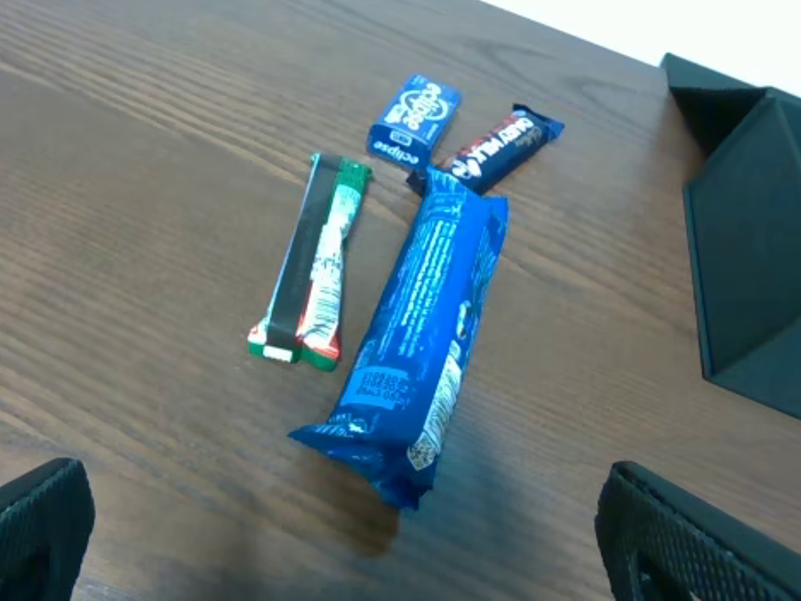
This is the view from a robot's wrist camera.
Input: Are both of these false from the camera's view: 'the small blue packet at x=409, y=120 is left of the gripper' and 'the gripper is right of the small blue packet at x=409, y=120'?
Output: yes
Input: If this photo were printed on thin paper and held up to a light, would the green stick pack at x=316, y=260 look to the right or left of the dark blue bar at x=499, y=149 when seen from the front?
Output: left
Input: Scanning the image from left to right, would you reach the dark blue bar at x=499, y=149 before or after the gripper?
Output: after
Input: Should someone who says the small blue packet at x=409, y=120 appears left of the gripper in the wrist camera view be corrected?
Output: yes
